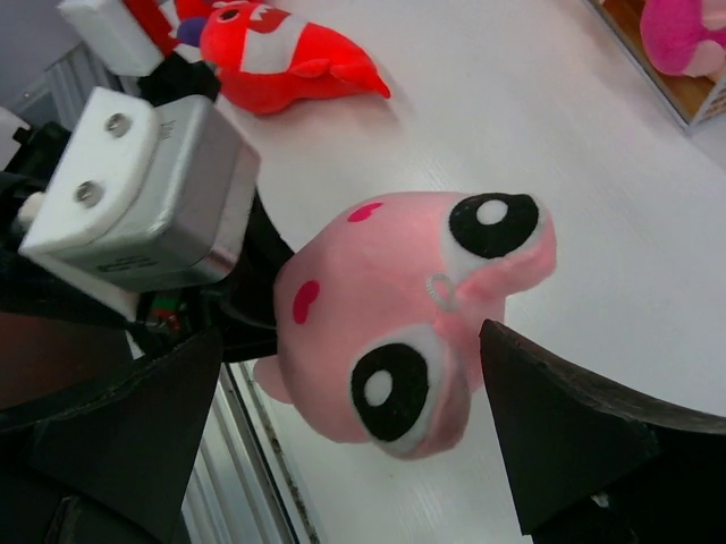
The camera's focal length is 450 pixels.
Question: How far must the arm move sideways so the gripper is aligned with the pink animal at <383, 300> (centimeters)? Round it.
Answer: 1 cm right

Question: How far away from the fingertips is the pink plush at <684, 31> (centimeters)? Round it.
Answer: 34 cm

Question: What is the lateral distance, with direction, from the gripper tips to the toy at <273, 57> (centimeters)? Round it.
Answer: 8 cm left

Question: how far in front of the tool tip is the toy at <273, 57>, along the approach
Answer in centimeters. Round it.
Answer: 37 cm

